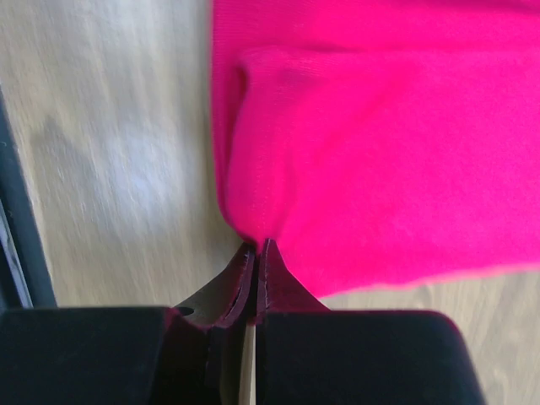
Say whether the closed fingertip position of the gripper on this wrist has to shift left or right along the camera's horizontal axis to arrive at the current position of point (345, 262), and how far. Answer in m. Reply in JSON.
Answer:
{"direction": "right", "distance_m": 0.041}

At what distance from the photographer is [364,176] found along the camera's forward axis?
6.03 inches

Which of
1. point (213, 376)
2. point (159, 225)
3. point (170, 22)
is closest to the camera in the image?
point (213, 376)

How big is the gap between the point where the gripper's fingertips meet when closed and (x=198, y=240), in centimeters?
3.0

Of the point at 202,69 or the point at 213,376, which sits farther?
the point at 202,69

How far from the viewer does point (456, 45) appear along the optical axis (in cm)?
14.0

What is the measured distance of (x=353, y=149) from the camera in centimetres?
14.9

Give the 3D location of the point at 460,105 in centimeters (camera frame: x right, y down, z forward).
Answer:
(8.5, -4.5, 14.8)

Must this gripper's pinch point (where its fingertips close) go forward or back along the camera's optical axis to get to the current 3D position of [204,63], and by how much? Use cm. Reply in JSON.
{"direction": "back", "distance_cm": 2.1}

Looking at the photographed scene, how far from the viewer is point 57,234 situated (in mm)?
144

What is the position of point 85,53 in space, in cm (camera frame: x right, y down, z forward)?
(-6.8, -5.5, 12.0)

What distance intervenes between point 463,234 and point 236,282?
131mm

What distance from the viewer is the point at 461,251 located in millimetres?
172

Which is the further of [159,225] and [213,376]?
[159,225]

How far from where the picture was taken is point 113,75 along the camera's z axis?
0.124m

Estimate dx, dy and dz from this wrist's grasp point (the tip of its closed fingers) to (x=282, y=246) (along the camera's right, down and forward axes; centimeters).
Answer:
(1.0, 0.0, 0.6)

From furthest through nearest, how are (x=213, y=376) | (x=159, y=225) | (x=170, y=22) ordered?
1. (x=159, y=225)
2. (x=170, y=22)
3. (x=213, y=376)

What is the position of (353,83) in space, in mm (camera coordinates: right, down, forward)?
(35, -51, 140)

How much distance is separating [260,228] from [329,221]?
1.28 inches

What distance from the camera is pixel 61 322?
0.033 meters

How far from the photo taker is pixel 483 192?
6.40 inches

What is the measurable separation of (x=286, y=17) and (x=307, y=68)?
0.068 ft

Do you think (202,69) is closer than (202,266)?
Yes

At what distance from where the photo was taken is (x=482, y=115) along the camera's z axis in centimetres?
15.0

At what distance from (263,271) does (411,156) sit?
9.3 centimetres

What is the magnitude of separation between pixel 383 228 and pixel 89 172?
0.133m
